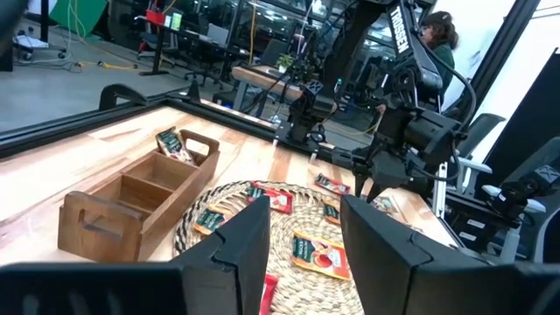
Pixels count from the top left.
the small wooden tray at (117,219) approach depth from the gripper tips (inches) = 4.6
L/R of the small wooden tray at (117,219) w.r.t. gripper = left
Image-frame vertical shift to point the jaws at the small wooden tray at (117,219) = down
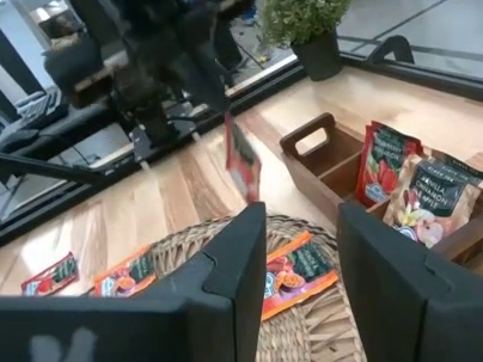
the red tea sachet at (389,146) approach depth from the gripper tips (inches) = 9.0
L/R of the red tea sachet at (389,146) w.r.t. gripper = right
